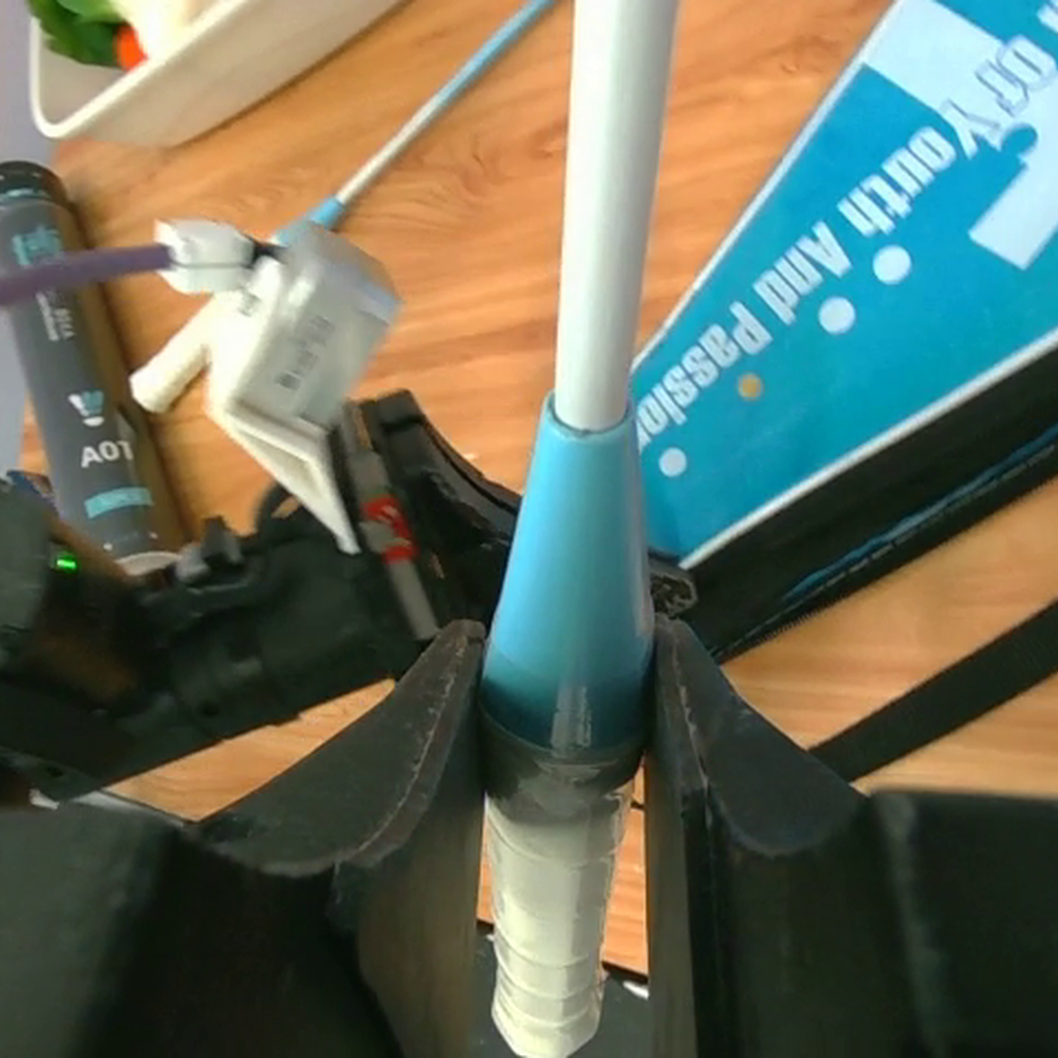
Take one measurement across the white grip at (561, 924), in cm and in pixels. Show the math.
True span ≈ 1.8 cm
Edges: (494, 926), (605, 924)
Apparent span = sqrt((605 - 494)^2 + (926 - 924)^2) = 111 px
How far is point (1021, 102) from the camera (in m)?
0.301
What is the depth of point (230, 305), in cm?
22.7
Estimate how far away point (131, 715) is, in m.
0.252
